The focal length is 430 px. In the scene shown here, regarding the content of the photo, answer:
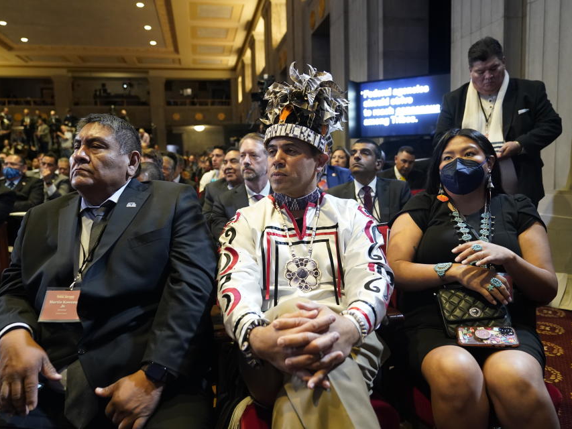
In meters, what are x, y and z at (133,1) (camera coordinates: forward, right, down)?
(14.38, -5.03, -7.04)

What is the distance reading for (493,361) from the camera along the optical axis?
1436 mm

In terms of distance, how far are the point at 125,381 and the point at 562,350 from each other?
268 centimetres

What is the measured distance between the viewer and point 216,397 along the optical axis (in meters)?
1.49

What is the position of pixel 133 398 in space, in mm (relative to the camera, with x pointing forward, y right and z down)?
(1327, -465, 562)

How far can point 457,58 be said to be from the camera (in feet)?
16.1

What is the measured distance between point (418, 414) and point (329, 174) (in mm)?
3523

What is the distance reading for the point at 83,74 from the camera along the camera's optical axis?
23.5m

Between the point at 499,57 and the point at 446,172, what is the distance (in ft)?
4.59

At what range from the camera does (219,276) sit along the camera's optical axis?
1478 millimetres

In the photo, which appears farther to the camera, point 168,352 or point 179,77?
point 179,77

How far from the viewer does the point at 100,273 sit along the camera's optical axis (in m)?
1.47

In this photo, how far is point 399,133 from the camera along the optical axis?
20.4ft

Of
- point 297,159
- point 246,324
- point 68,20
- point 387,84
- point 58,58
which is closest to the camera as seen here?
point 246,324

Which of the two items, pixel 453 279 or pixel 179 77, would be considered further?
pixel 179 77

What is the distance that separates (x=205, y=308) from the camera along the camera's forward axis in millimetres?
1525

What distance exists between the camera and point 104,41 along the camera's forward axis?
1894 centimetres

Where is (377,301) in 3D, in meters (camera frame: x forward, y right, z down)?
(1.37, 0.29, 0.27)

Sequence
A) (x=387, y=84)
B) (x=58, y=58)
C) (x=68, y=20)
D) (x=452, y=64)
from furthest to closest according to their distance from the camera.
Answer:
(x=58, y=58) → (x=68, y=20) → (x=387, y=84) → (x=452, y=64)

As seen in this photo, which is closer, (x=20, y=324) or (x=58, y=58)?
(x=20, y=324)

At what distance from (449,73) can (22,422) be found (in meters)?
5.91

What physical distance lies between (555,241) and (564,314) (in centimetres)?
61

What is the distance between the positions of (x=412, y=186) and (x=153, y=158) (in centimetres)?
329
